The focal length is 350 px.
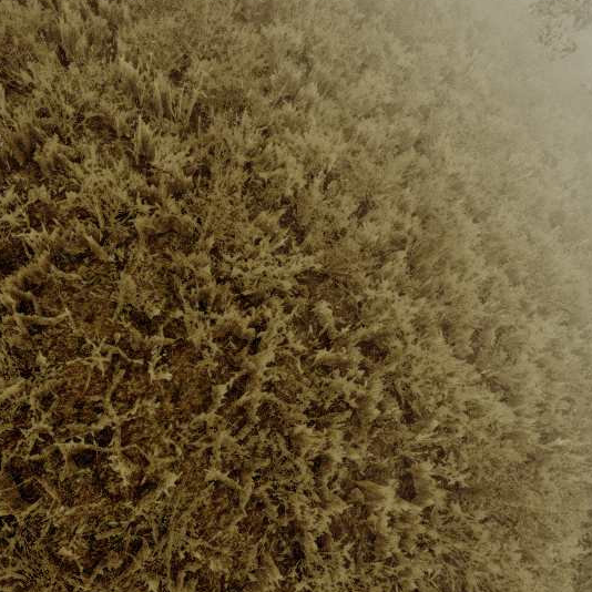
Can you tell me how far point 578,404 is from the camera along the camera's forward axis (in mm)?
4162

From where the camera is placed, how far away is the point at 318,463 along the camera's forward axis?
3048 millimetres

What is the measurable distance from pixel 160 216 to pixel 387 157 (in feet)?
9.76

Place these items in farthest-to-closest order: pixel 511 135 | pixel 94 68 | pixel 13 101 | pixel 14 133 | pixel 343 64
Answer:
pixel 511 135 > pixel 343 64 > pixel 94 68 > pixel 13 101 > pixel 14 133

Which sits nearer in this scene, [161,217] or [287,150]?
[161,217]

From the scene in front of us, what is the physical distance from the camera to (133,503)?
8.06 feet

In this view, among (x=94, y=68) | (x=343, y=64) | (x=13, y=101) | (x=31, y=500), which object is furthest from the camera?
(x=343, y=64)

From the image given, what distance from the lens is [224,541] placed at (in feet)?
8.44

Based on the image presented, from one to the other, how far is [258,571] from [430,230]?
151 inches

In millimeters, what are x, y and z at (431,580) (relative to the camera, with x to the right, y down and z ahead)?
(1152, 2402, 2894)

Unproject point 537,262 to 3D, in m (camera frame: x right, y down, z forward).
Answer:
(3.50, -0.49, 4.97)

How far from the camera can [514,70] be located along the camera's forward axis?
775 cm

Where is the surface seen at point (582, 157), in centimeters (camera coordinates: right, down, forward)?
(664, -319, 793)

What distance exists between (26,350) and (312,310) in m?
2.29

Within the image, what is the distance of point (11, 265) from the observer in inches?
107

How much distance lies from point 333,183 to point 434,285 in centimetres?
164

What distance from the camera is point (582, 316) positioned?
522 centimetres

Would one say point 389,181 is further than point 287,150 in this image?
Yes

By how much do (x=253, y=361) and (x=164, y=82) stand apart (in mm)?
2798

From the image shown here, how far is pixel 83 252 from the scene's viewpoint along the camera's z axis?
2.94 metres

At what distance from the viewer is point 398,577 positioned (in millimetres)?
2930

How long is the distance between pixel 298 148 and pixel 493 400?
11.6ft
